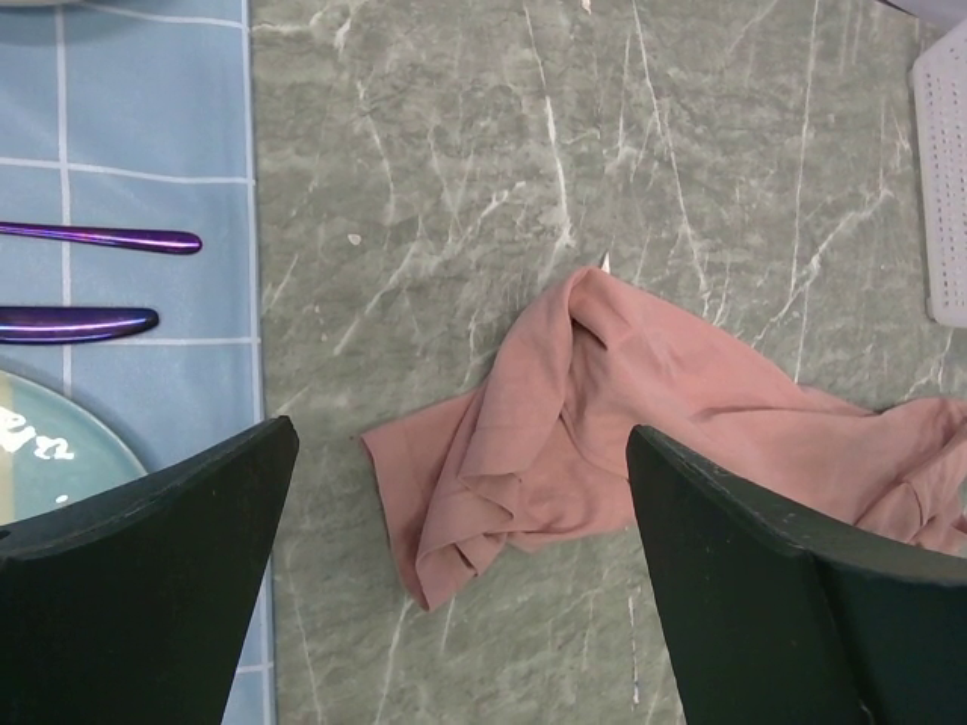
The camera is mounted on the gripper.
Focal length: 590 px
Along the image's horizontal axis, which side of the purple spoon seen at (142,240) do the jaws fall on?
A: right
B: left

A

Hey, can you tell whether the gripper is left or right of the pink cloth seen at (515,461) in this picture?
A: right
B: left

B

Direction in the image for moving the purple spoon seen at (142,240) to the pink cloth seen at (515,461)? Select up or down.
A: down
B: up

A

